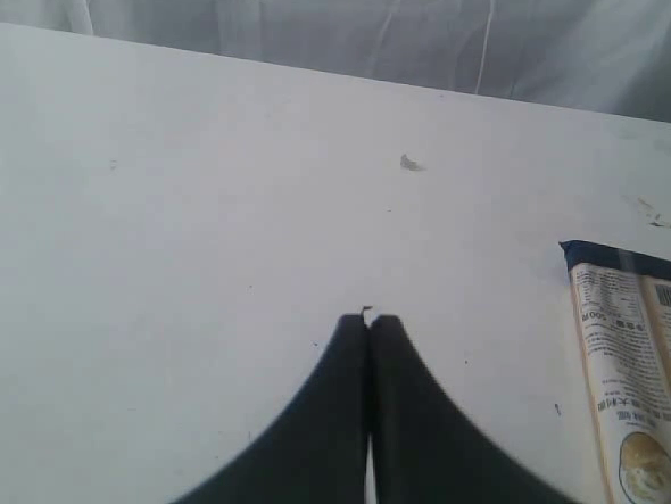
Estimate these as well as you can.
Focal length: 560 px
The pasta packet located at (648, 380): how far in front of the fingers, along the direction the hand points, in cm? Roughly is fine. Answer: 16 cm
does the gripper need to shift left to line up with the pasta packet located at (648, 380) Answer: no
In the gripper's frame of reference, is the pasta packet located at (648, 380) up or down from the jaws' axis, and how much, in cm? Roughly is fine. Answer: down 13 cm
